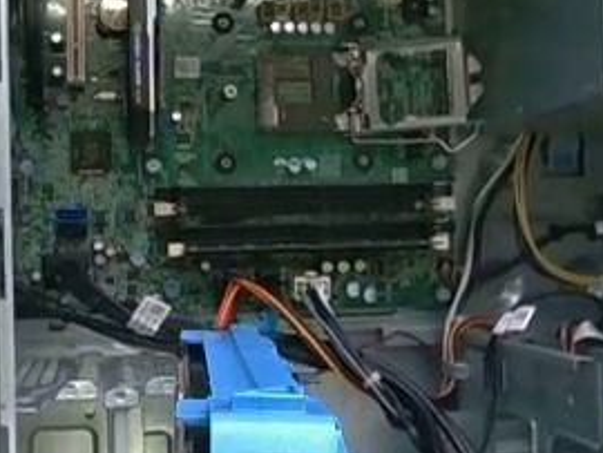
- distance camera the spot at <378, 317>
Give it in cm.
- About 49.7 centimeters from the camera.
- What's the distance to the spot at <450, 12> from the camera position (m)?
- 0.502 meters.
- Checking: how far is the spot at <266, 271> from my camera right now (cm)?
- 46.1 centimeters or so.
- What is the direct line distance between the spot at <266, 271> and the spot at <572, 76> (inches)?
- Just about 6.8 inches.
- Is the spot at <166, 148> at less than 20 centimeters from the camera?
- no
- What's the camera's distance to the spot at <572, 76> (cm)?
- Roughly 38.9 centimeters from the viewpoint.
